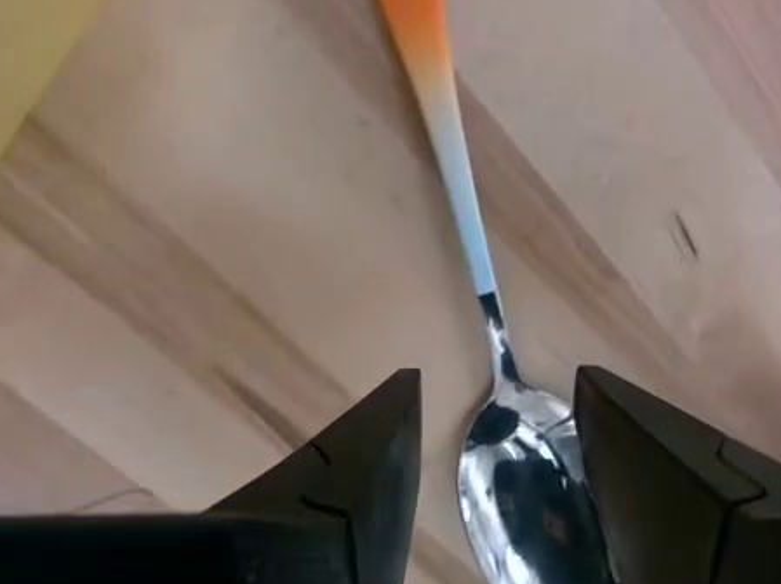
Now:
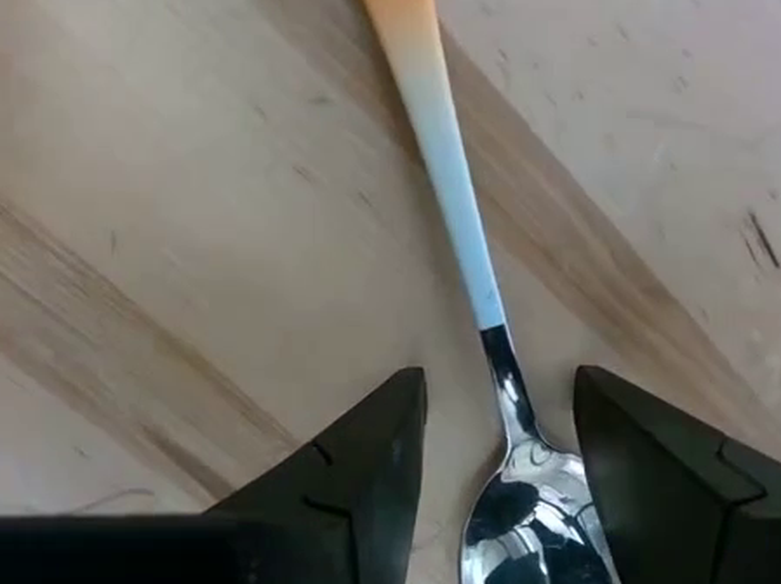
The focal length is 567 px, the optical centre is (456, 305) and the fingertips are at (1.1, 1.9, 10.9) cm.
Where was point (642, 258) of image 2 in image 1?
[598, 244]
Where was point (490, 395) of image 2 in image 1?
[482, 348]
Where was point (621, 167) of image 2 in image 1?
[582, 179]
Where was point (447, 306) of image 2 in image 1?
[453, 281]
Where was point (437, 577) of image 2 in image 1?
[437, 493]
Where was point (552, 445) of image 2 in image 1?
[529, 385]
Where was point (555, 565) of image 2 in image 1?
[535, 473]
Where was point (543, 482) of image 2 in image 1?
[522, 409]
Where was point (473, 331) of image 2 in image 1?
[472, 298]
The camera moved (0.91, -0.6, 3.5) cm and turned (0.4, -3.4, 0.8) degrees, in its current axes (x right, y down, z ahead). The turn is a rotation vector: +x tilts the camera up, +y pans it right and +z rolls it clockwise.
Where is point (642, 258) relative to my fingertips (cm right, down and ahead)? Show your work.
In image 1: (598, 244)
Lens distortion: small
Corrected for the turn = (598, 244) rotated by (-0.4, 3.4, -0.8) degrees = (633, 245)
Parallax in y = 245 - 258 = -13 px
Pixels from centre = 245 - 305 = -60 px
Depth = (focal length * move down - pixels from centre * move ahead) / parallax = (567 * (-0.6) - (-60) * 3.5) / (-13) = (-340.2 - (-210)) / (-13) = -130.2 / (-13) = 10.0 cm
Right of the camera = (x - centre x) * depth / focal length = (642 - 456) * 10.0 / 567 = 3.3 cm
Down from the camera = (y - centre y) * depth / focal length = (258 - 305) * 10.0 / 567 = -0.8 cm
From the fingertips = (right, down, depth) - fingertips = (3.3, -0.8, 10.0) - (1.1, 1.9, 10.9) = (2.2, -2.7, -0.9) cm
Between the fingers? no
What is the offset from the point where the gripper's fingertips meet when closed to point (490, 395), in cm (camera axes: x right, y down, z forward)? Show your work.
In image 1: (482, 348)
Lens distortion: small
Corrected for the turn = (482, 348) rotated by (-0.4, 3.4, -0.8) degrees = (517, 352)
Parallax in y = 352 - 395 = -43 px
Pixels from centre = 352 - 305 = 47 px
Depth = (focal length * move down - pixels from centre * move ahead) / parallax = (567 * (-0.6) - 47 * 3.5) / (-43) = (-340.2 - 164.5) / (-43) = -504.7 / (-43) = 11.7 cm
Right of the camera = (x - centre x) * depth / focal length = (490 - 456) * 11.7 / 567 = 0.7 cm
Down from the camera = (y - centre y) * depth / focal length = (395 - 305) * 11.7 / 567 = 1.9 cm
From the fingertips = (right, down, depth) - fingertips = (0.7, 1.9, 11.7) - (1.1, 1.9, 10.9) = (-0.4, 0.0, 0.8) cm
Between the fingers? maybe
